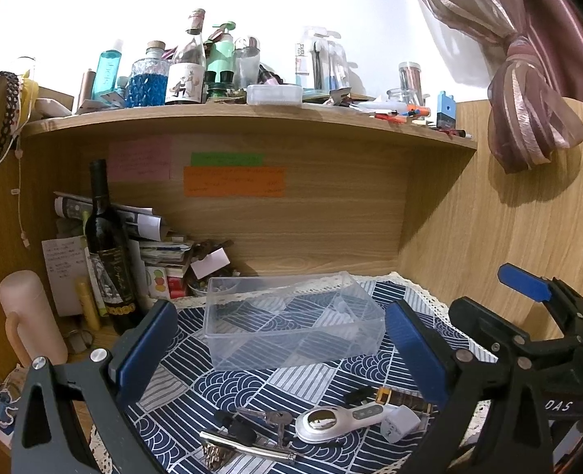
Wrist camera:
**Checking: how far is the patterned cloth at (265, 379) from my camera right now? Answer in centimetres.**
29.6

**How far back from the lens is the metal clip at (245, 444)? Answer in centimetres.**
18.3

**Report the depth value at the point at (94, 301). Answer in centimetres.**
32.9

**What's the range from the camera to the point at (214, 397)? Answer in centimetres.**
25.6

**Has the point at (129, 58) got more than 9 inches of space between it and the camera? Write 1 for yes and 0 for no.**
1

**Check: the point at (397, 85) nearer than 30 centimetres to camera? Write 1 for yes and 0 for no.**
0

